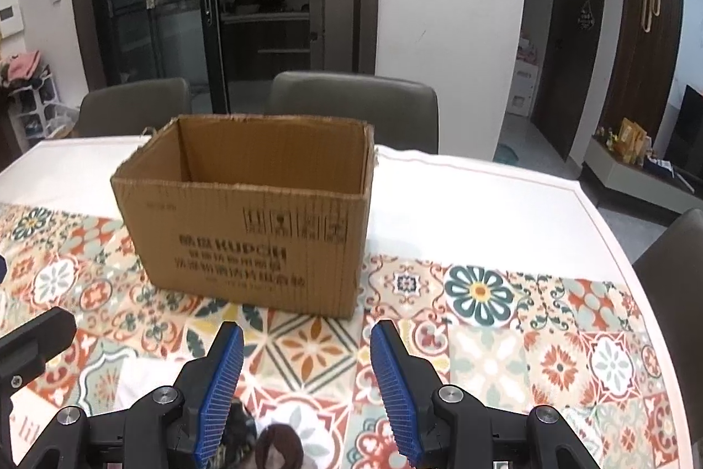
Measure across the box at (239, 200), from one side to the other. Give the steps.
Real size ≈ 20.3 cm
Edges: (229, 300), (248, 116)
Size in pixels = √((248 - 229)² + (300 - 116)²) = 185 px
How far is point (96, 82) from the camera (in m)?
1.537
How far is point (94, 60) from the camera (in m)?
1.454
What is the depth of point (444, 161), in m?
0.589
